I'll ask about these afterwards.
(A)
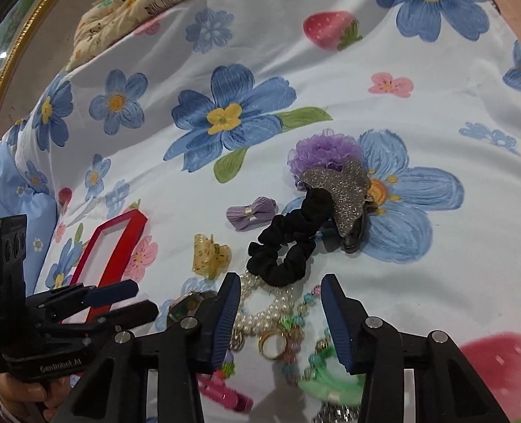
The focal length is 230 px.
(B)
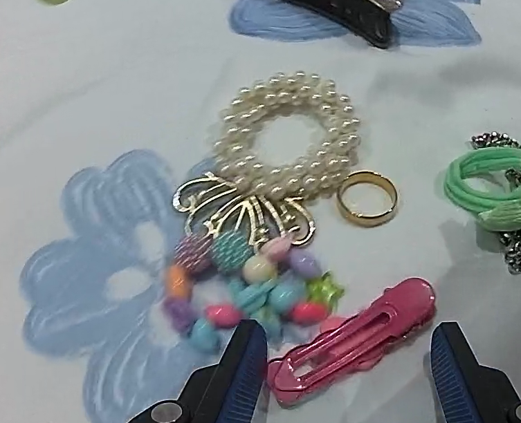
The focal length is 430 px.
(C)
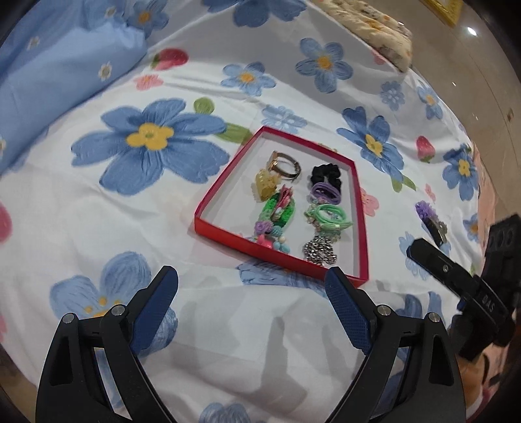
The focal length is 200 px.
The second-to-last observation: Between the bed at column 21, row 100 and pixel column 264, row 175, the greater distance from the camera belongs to the bed at column 21, row 100.
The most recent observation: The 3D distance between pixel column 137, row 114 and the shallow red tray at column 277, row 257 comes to 36.8 centimeters.
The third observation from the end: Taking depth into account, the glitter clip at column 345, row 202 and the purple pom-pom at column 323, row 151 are 7.8 centimeters apart.
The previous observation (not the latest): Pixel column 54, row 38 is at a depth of 20.3 centimeters.
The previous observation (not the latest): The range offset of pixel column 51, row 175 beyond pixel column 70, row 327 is 2.9 centimeters.
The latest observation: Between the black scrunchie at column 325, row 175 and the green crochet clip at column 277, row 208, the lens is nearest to the green crochet clip.
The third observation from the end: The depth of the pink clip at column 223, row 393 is 12.8 centimeters.
